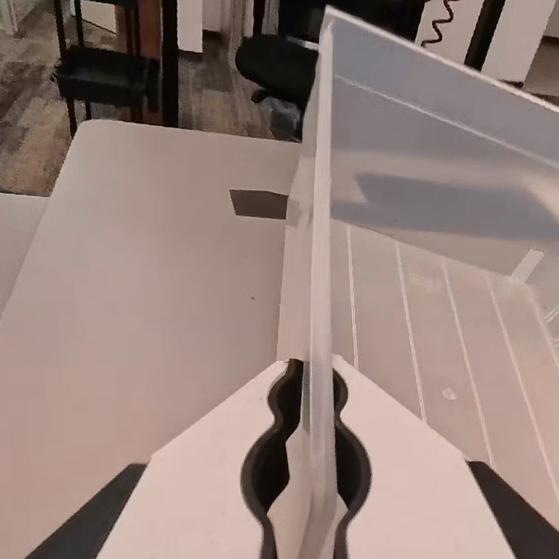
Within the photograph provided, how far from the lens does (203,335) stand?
1.068 ft

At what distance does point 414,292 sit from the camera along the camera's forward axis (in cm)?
33.0

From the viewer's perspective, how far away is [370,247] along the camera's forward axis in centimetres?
35.7

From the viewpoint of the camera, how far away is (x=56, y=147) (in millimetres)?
2483

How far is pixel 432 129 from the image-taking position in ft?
1.096

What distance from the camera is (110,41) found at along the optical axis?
157.91 inches

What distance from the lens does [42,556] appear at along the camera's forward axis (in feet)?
0.230

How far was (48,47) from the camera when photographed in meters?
3.671

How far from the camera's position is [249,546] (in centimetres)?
7.1

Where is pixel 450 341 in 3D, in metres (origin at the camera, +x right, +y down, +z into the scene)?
(0.102, 0.039, 0.304)
